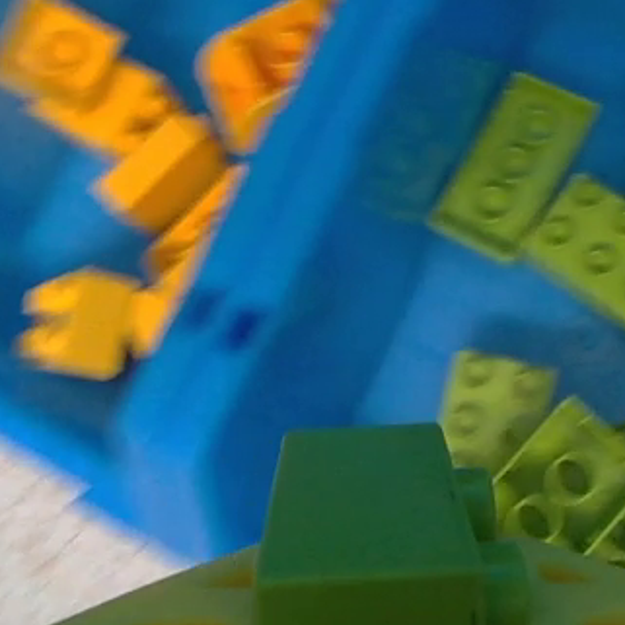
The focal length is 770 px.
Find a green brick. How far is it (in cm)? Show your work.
Pixel: (367, 569)
Endpoints: (256, 589), (485, 589)
Apparent span = 485 − 256 = 229 px
True span ≈ 2.0 cm
Depth = focal length × true span ÷ apparent span = 770 × 2.0 ÷ 229 = 6.7 cm
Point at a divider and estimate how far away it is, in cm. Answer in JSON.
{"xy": [353, 113], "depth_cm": 17.2}
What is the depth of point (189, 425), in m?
0.162
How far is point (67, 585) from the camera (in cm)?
27.3
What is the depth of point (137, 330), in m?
0.251
